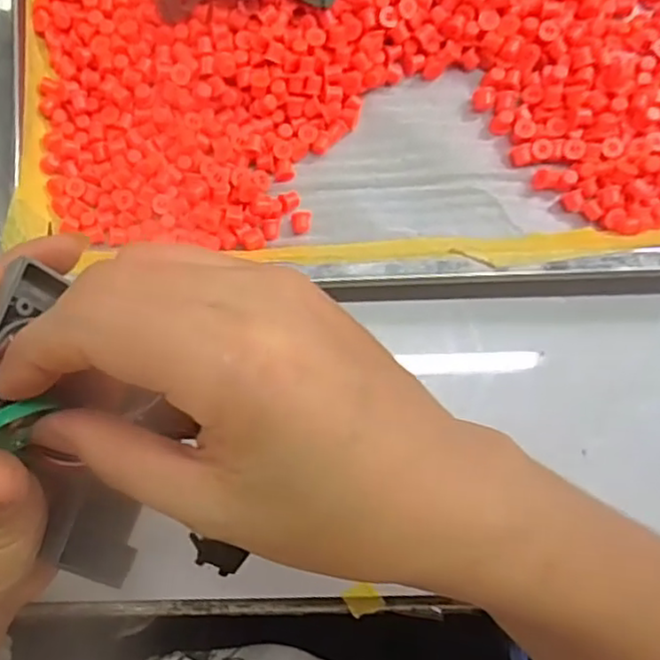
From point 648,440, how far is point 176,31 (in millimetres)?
277

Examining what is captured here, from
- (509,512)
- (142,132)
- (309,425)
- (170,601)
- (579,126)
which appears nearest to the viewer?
(309,425)

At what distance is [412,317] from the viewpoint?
0.32m

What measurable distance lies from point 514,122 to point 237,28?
0.432 feet

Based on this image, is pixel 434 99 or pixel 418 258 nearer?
pixel 418 258

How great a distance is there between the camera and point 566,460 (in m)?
0.32

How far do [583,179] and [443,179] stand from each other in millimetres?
59

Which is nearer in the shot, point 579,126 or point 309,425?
point 309,425

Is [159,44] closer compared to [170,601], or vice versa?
[170,601]

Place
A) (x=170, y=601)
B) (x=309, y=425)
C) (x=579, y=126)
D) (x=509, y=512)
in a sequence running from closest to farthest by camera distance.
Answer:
(x=309, y=425), (x=509, y=512), (x=170, y=601), (x=579, y=126)

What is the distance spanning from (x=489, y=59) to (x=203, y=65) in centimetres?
13.1

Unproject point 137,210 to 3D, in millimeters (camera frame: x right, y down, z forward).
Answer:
(-90, -53, 290)

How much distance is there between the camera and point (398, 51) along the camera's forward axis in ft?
1.10

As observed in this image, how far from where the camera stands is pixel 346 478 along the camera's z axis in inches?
5.52

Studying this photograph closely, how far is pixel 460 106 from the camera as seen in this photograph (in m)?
0.34

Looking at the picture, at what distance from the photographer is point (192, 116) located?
30.4 cm

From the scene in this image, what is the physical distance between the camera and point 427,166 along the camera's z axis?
0.33 metres

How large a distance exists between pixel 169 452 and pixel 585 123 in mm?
262

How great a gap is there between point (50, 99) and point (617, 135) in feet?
0.83

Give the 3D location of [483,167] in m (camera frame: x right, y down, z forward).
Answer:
(0.062, -0.071, 0.336)

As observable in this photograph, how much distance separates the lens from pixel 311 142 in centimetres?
31.6

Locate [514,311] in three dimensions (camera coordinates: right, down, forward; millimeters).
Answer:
(76, -5, 327)

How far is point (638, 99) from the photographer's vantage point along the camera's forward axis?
1.125ft
